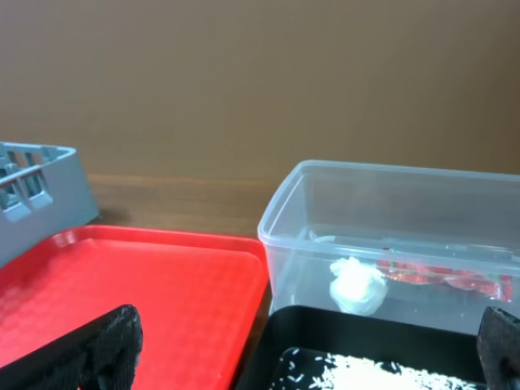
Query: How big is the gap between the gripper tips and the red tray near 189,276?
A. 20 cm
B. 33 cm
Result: B.
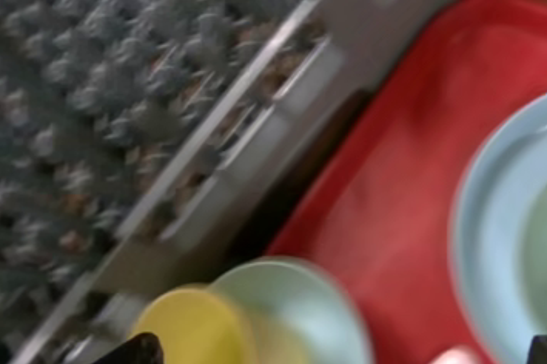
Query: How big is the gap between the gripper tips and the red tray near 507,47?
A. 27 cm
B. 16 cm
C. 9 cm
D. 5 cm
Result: A.
